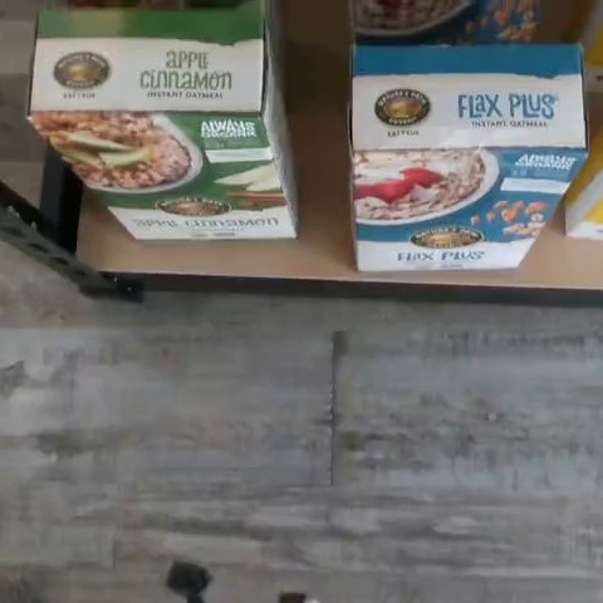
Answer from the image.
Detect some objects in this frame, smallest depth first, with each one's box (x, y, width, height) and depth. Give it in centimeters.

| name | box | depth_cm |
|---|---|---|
| green oatmeal box | [29, 0, 267, 240] | 40.1 |
| blue oatmeal box | [352, 45, 235, 226] | 40.4 |

